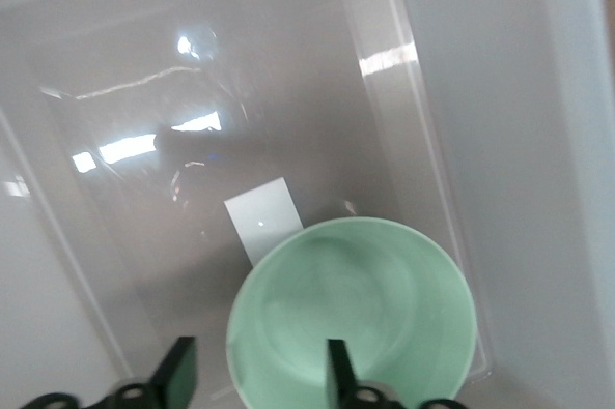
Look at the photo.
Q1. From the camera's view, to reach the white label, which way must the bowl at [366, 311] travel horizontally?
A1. left

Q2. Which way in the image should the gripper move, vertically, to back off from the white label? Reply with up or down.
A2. down

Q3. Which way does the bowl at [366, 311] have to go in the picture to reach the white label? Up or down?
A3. up

